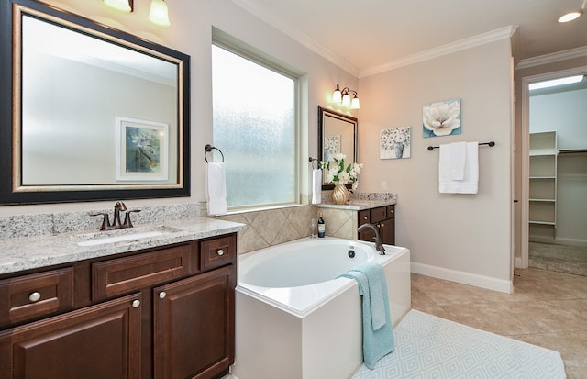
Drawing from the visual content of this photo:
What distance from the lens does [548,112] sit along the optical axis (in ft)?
15.7

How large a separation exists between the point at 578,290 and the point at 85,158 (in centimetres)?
443

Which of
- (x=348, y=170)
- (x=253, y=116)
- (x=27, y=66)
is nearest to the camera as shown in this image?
(x=27, y=66)

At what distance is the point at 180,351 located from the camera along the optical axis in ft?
4.42

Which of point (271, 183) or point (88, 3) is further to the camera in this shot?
point (271, 183)

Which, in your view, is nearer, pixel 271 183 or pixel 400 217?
pixel 271 183

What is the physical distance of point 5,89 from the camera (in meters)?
1.22

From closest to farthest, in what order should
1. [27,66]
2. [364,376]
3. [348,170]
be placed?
1. [27,66]
2. [364,376]
3. [348,170]

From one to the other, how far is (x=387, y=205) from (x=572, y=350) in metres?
1.86

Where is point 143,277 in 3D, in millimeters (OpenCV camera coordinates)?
(-677, 397, 1227)

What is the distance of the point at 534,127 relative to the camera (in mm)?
4930

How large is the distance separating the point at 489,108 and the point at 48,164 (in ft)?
12.1

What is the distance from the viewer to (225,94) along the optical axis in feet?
7.61

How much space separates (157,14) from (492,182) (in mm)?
3284

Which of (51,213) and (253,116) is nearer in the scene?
(51,213)

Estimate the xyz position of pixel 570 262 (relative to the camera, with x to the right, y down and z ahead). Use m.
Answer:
(3.75, 0.99, 3.68)

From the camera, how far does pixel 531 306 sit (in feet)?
8.07

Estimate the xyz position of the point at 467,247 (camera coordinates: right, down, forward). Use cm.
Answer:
(194, 64, 303)

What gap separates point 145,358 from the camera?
122 centimetres

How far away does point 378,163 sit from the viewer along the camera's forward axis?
364cm

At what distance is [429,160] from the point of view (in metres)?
3.24

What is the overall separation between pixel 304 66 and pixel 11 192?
2.53 metres

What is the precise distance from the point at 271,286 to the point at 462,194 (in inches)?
91.7
